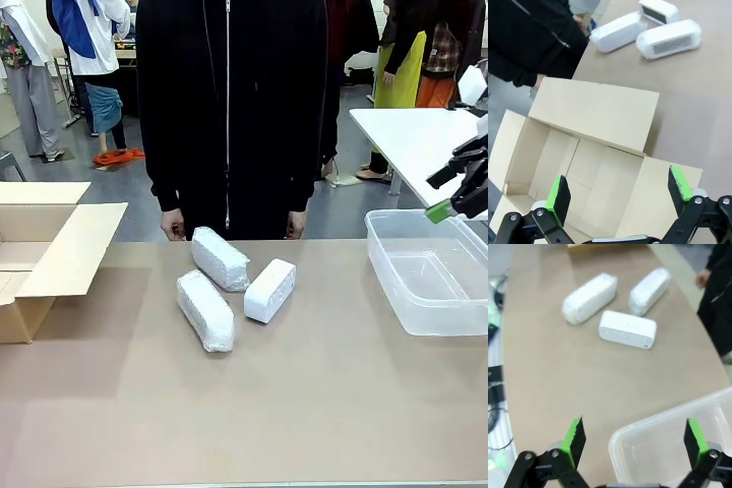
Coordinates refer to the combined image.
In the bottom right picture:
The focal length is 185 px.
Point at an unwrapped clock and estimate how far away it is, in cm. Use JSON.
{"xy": [627, 328], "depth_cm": 41.7}
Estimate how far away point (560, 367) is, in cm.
44.7
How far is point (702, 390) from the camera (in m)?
0.454
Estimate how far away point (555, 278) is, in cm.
55.1
